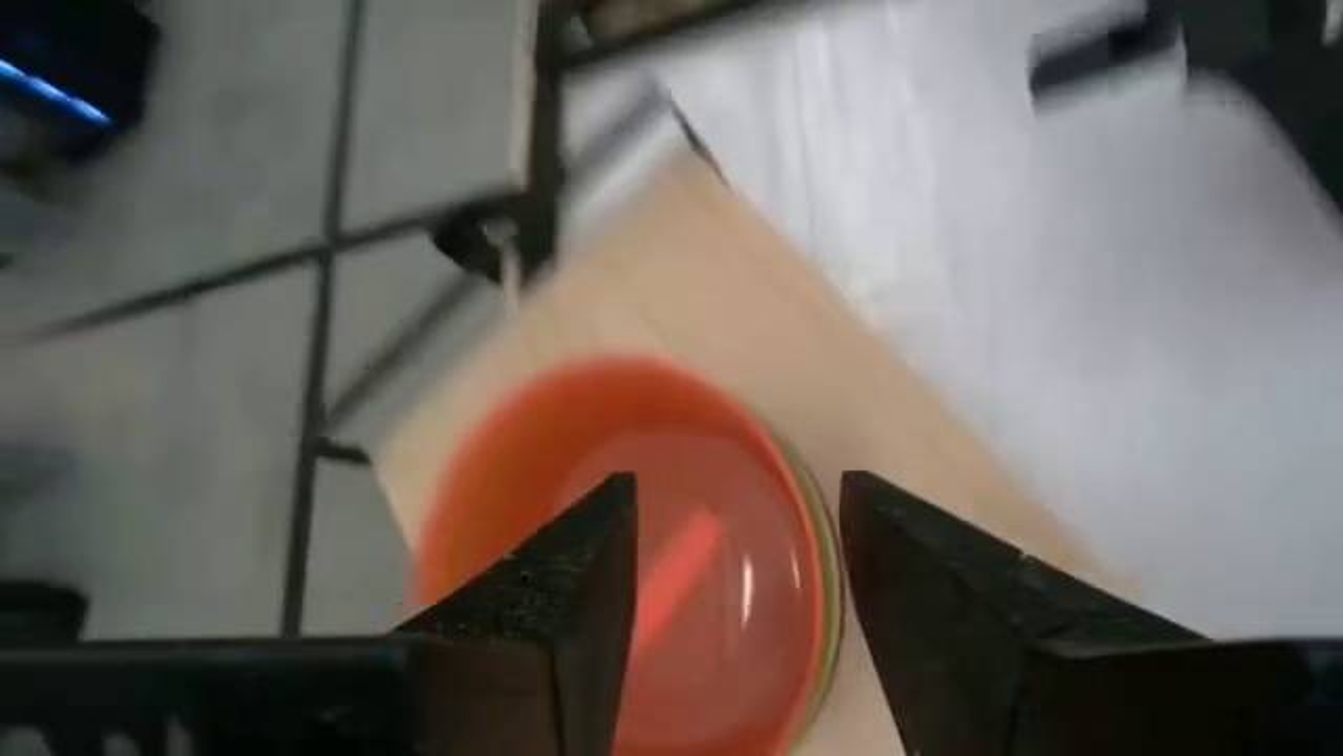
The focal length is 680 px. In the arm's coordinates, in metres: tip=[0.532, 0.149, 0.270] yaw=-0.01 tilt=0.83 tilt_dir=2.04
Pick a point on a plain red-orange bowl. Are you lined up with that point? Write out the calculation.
Plain red-orange bowl: pixel (617, 412)
Where the gripper would land if lowered vertically: (820, 538)
Error right in the image ≈ -0.064 m
Error up in the image ≈ 0.044 m
Image right, in the arm's axes = (cos(yaw), sin(yaw)) = (cos(-0.01), sin(-0.01)) = (1.000, -0.010)
Image up, in the arm's axes = (-sin(yaw), cos(yaw)) = (0.010, 1.000)
Move = error right × image right + error up × image up = -0.064 × (1.000, -0.010) + 0.044 × (0.010, 1.000) = (-0.064, 0.045) m
New position = tip + move = (0.532, 0.149) + (-0.064, 0.045) = (0.468, 0.194) m
Distance to move = √((-0.064)² + 0.045²) = 0.078 m
Lined up (within 0.02 m)? 0.078 ≥ 0.02, so no
